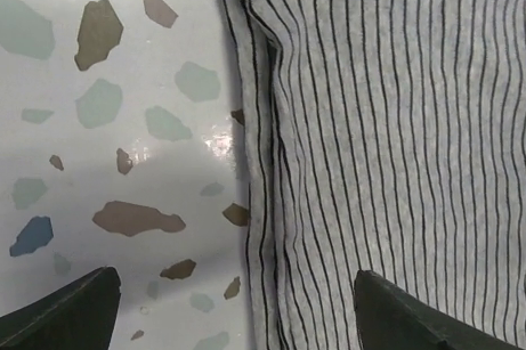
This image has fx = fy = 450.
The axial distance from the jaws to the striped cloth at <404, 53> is 8.1 centimeters.
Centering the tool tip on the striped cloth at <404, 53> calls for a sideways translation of 6.6 centimeters right.
